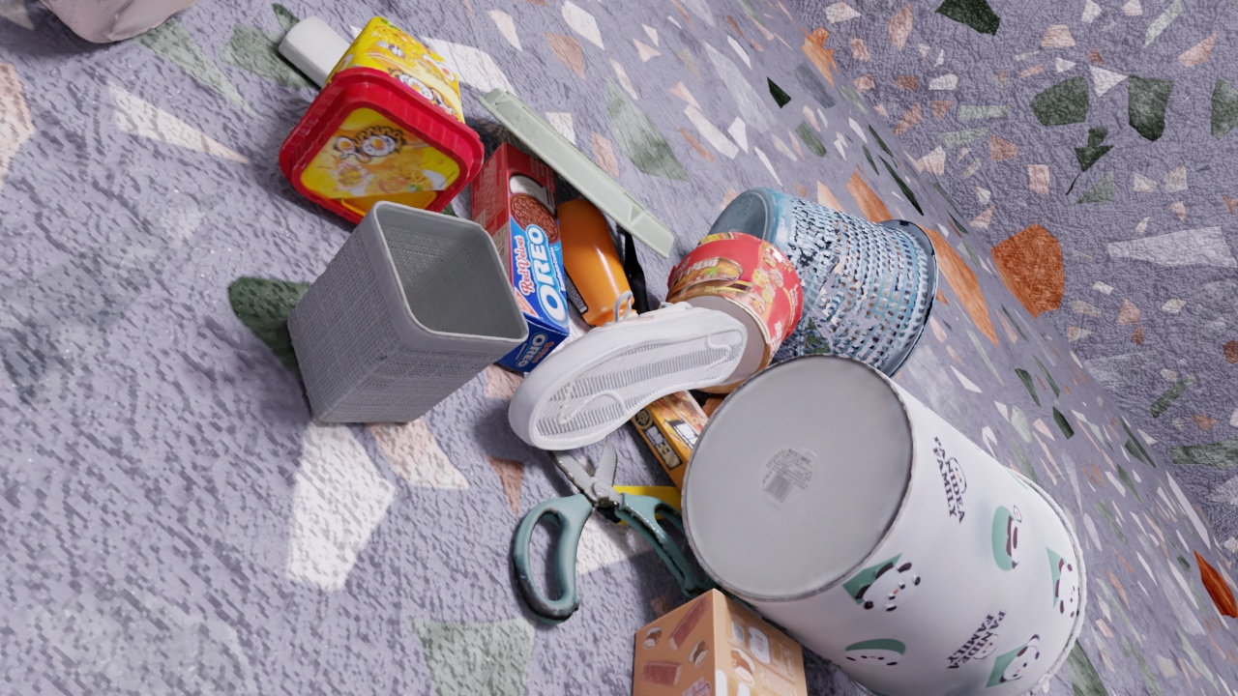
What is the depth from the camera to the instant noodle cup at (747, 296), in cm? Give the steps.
Opposite edges: (730, 231), (730, 392)
True span parallel to the image plane ≈ 15.5 cm
Apparent span = 392 − 231 = 161 px
Focal length ≈ 890 px
Depth = focal length × true span / apparent span = 890 × 15.5 / 161 = 85.7 cm
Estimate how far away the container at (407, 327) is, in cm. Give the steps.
Opposite edges: (287, 327), (527, 327)
True span parallel to the image plane ≈ 14.5 cm
Apparent span = 527 − 287 = 240 px
Depth = focal length × true span / apparent span = 890 × 14.5 / 240 = 53.8 cm
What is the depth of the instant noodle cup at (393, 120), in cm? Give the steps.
Opposite edges: (374, 17), (372, 206)
True span parallel to the image plane ≈ 13.7 cm
Apparent span = √((374 − 372)² + (206 − 17)²) = 189 px
Depth = focal length × true span / apparent span = 890 × 13.7 / 189 = 64.5 cm
